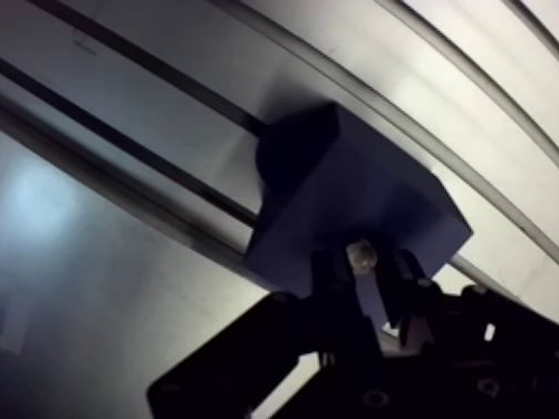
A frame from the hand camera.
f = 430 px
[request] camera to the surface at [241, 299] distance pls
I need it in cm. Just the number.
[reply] 27
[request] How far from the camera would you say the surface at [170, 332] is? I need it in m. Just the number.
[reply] 0.29
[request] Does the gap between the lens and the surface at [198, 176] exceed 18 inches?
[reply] no
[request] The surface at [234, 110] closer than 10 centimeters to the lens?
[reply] no
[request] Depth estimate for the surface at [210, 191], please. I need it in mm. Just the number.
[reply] 259
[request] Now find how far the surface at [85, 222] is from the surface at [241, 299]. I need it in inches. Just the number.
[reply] 4
